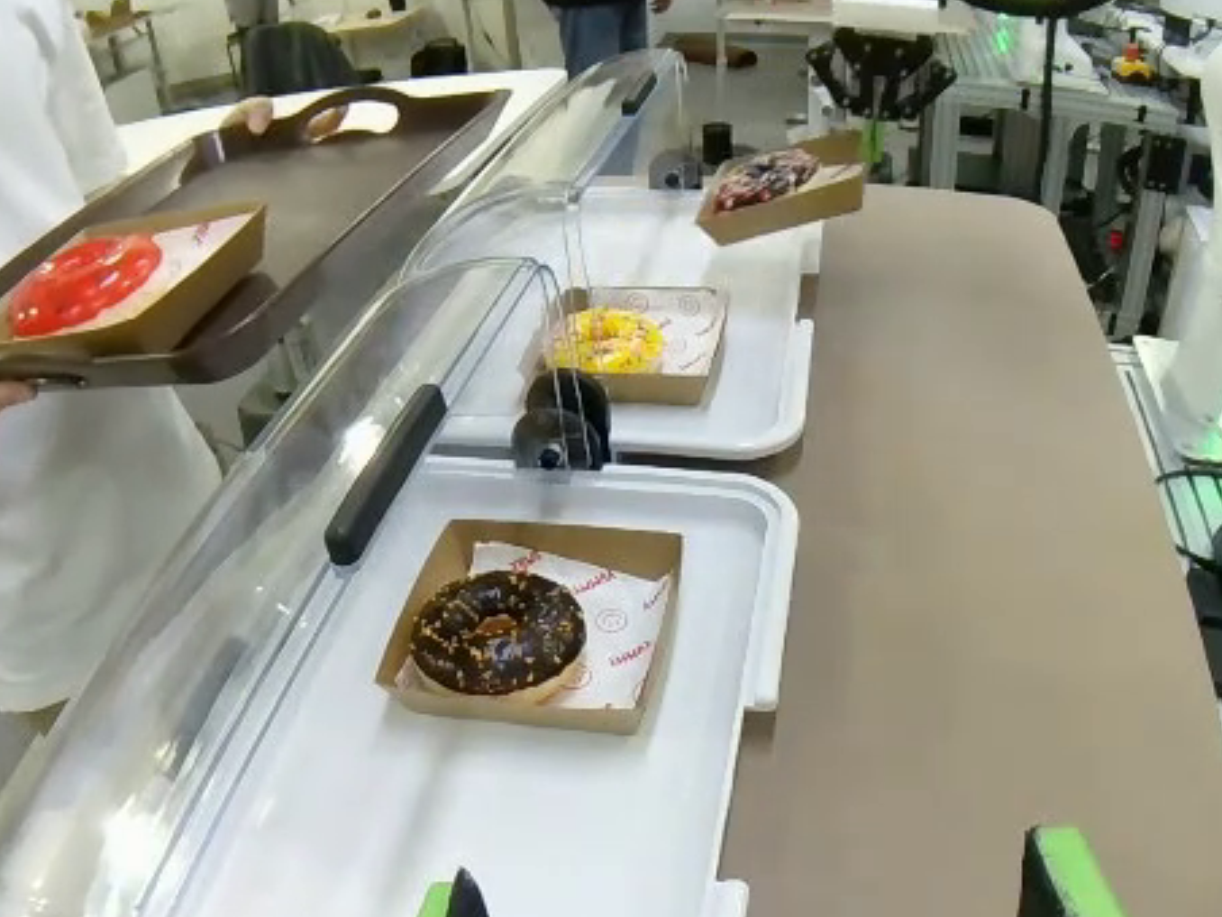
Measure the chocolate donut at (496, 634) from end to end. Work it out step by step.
Physical size ≈ 9.1 cm
Edge pixels: (415, 625), (582, 644)
Size in pixels = √((582 − 415)² + (644 − 625)²) = 168 px
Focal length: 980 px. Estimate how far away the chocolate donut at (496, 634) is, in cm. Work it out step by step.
Distance from the camera = focal length × physical size ÷ size in pixels = 980 × 9.1 ÷ 168 = 53.1 cm
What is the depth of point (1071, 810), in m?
0.450
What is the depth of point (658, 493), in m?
0.597
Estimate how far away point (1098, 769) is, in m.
0.466
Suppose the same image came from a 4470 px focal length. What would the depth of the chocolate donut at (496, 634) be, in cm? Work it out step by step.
Distance from the camera = focal length × physical size ÷ size in pixels = 4470 × 9.1 ÷ 168 = 242.1 cm
